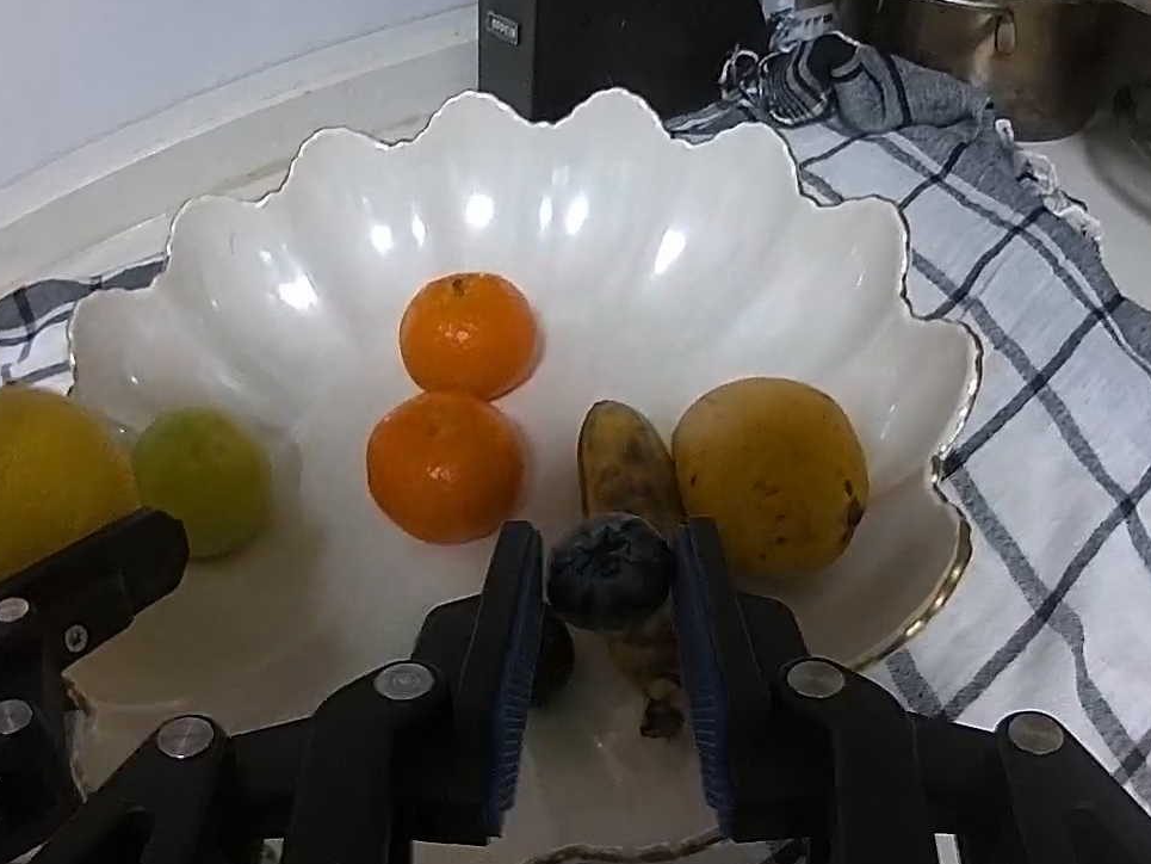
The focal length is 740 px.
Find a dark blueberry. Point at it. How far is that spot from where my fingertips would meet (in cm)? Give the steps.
Where the fingertips would meet: at (610, 549), depth ≈ 12.9 cm
Dark blueberry: at (610, 568), depth ≈ 11.2 cm
Ahead = object depth - fingertip depth = 11.2 - 12.9 = -1.7 cm
Right of the fingertips ≈ 0.0 cm
Down from the fingertips ≈ -0.2 cm
Distance = sqrt(ahead^2 + right^2 + down^2) = sqrt((-1.7)^2 + 0.0^2 + (-0.2)^2) = 1.7 cm
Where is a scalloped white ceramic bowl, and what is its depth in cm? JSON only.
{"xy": [669, 266], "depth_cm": 27.7}
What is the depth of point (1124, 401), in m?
0.227
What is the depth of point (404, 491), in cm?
20.0
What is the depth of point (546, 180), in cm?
29.0
